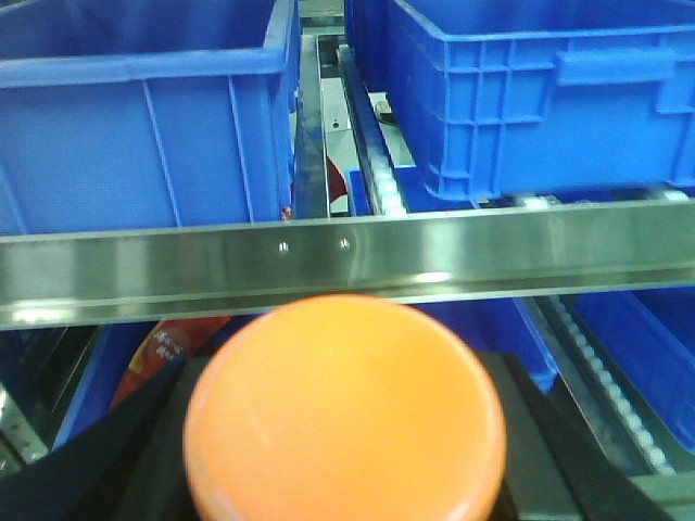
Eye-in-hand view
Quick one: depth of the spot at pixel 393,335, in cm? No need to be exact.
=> Close to 10 cm.
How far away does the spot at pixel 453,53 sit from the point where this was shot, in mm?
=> The spot at pixel 453,53 sits about 483 mm away.
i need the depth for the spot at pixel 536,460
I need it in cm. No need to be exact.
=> About 8 cm from the camera.
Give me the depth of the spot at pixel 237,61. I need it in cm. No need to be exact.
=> Approximately 40 cm.
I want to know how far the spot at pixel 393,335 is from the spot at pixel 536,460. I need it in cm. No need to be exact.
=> My estimate is 3 cm.
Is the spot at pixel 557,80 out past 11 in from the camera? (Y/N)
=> Y
